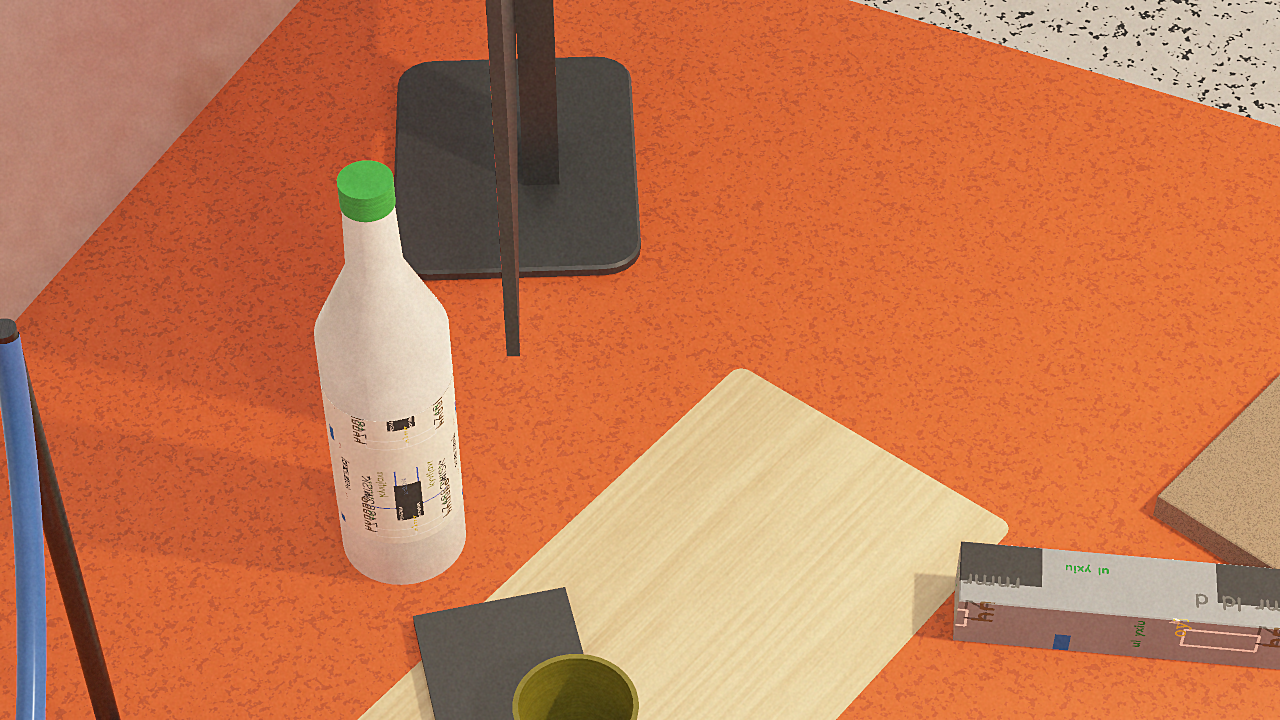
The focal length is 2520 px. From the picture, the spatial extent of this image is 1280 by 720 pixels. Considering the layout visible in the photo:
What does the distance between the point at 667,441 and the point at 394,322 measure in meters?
0.281

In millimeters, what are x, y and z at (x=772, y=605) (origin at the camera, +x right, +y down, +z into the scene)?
(80, 148, 1523)

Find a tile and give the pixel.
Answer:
(491,651)

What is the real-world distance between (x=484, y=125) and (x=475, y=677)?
480mm

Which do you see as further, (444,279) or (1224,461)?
(444,279)

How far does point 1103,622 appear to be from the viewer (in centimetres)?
147.5

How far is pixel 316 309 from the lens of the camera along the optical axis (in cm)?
169.2

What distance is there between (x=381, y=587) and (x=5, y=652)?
225 mm

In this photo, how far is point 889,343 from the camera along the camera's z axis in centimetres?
167.0

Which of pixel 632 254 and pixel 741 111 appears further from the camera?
pixel 741 111

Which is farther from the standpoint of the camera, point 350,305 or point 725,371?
point 725,371

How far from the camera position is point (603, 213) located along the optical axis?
5.708ft

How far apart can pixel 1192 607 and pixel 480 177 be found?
590 mm

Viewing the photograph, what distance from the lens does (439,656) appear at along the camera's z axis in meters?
1.487

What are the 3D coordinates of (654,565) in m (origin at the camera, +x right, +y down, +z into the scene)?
(0.009, 0.126, 1.543)

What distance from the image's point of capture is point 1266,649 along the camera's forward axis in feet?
4.844

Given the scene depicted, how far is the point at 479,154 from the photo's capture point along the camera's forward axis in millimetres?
1781

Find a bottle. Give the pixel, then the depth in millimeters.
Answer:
(388,396), 1409 millimeters

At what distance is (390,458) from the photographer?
1.447m
